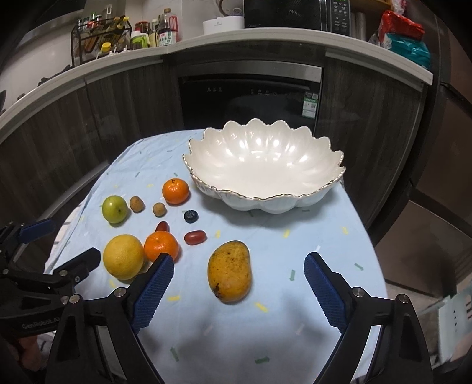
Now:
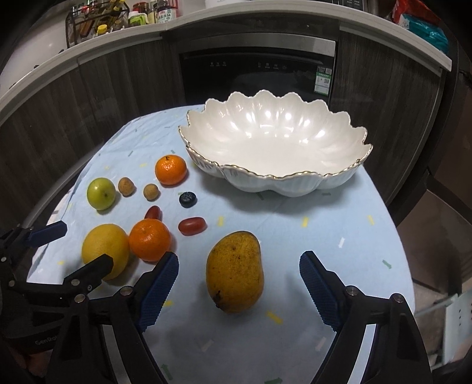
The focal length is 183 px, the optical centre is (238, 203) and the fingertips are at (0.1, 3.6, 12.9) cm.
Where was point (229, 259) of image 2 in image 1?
[225, 260]
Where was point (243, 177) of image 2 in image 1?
[235, 199]
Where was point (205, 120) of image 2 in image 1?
[204, 148]
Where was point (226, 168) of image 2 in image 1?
[222, 192]
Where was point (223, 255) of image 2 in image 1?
[220, 257]
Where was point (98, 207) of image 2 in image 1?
[112, 221]
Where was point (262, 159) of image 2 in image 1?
[252, 182]
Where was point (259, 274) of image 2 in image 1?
[248, 271]
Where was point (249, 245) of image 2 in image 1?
[240, 250]
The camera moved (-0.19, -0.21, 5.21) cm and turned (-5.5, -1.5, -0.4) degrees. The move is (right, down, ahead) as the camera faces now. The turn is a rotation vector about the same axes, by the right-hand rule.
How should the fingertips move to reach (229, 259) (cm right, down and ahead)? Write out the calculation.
In image 1: (225, 260)
Lens distortion: small
Without the rotation = (225, 260) rotated by (5.5, 1.5, 0.4) degrees = (230, 241)
Shift in y = 241 - 259 = -18 px
Pixels from centre = 241 - 203 = 38 px
Depth = (focal length * move down - pixels from centre * move ahead) / shift = (183 * (-0.21) - 38 * 5.21) / (-18) = (-38.43 - 197.98) / (-18) = -236.41 / (-18) = 13.1 cm
Right of the camera ~ -0.7 cm
Down from the camera ~ 4.2 cm
From the fingertips = (right, down, depth) - fingertips = (-0.7, 4.2, 13.1) - (0.1, 3.6, 12.9) = (-0.8, 0.6, 0.2) cm
Between the fingers? yes
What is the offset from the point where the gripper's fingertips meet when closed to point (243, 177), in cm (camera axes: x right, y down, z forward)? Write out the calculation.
In image 1: (235, 199)
Lens distortion: small
Without the rotation = (235, 199) rotated by (5.5, 1.5, 0.4) degrees = (240, 181)
Shift in y = 181 - 177 = 4 px, too small to triangulate
Estimated depth ~ 16.5 cm
Right of the camera = (x - centre x) * depth / focal length = (243 - 238) * 16.5 / 183 = 0.5 cm
Down from the camera = (y - centre y) * depth / focal length = (177 - 203) * 16.5 / 183 = -2.3 cm
From the fingertips = (right, down, depth) - fingertips = (0.5, -2.3, 16.5) - (0.1, 3.6, 12.9) = (0.4, -5.9, 3.6) cm
Between the fingers? no
